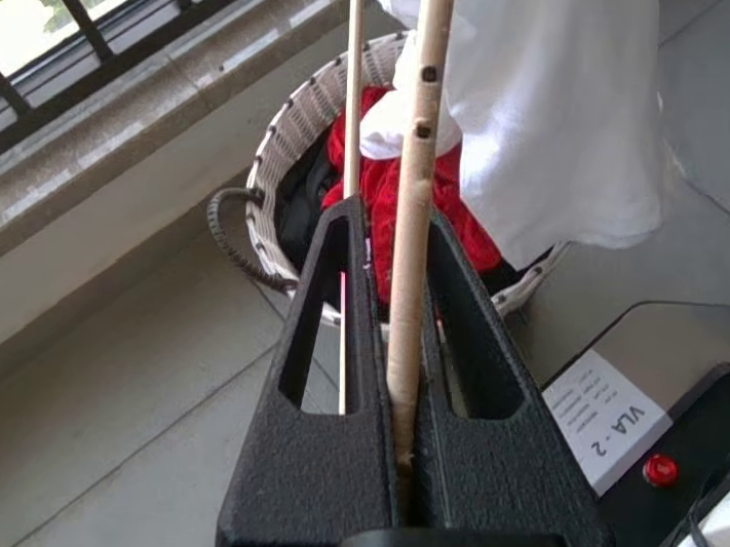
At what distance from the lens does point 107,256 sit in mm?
1136

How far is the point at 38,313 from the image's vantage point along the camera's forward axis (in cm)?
112.7

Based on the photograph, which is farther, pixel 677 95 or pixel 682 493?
pixel 677 95

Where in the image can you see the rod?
(428, 72)

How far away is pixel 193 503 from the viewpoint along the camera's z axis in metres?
1.04

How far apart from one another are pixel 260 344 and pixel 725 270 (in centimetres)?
79.0

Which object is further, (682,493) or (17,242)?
(17,242)

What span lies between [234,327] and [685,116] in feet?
3.05

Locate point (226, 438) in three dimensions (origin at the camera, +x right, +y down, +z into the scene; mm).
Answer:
(-226, 267, 1081)

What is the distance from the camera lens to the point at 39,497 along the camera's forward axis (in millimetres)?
1080

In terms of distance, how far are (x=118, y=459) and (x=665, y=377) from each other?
83.2 cm

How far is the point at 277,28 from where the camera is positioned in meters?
1.04

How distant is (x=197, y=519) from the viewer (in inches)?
40.51

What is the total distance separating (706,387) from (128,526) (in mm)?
839

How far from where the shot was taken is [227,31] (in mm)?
1054

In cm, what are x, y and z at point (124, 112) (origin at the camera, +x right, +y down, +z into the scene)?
(-37.2, -25.0, 100.1)

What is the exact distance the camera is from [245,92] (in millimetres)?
1069
